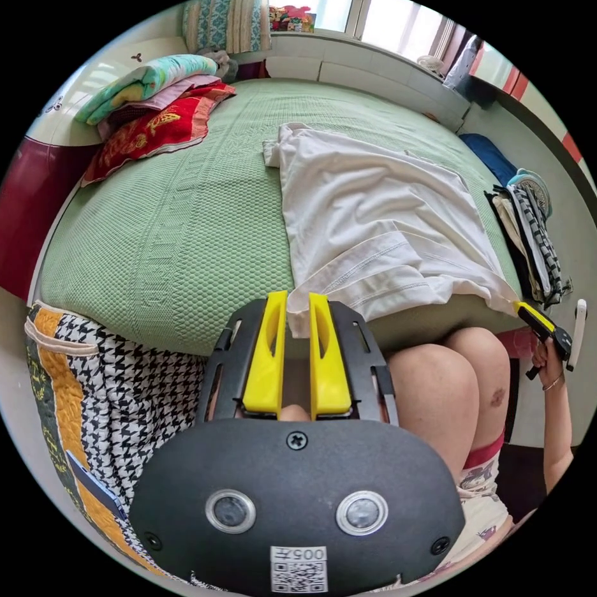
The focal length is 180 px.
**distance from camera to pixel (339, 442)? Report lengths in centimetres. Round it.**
~4 centimetres

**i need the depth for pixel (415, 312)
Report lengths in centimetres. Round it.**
~25 centimetres

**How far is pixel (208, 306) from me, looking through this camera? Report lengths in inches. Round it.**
~9 inches

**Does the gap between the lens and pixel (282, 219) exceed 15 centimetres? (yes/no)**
Yes

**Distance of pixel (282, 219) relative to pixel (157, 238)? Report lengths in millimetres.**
~216 millimetres

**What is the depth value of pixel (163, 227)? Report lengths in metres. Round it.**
~0.25 metres

